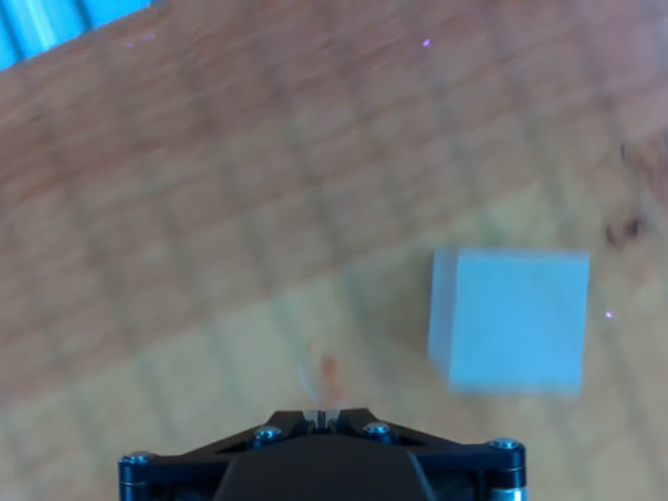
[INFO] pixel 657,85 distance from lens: 0.34m
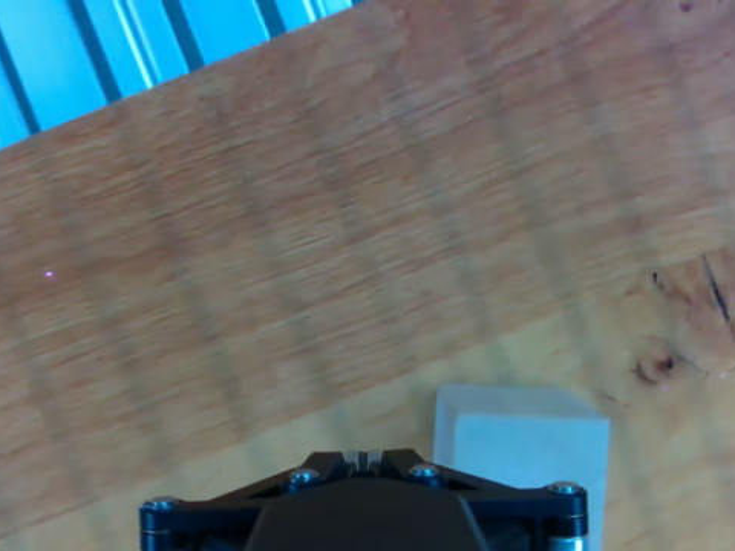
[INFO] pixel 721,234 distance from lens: 0.32m
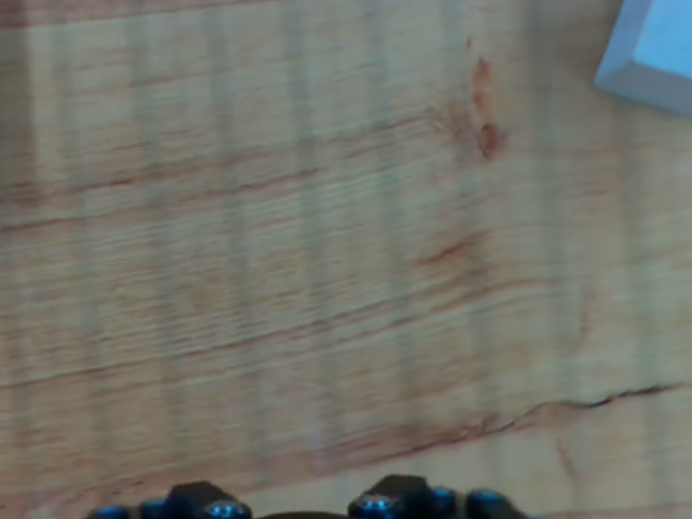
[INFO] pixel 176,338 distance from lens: 0.44m
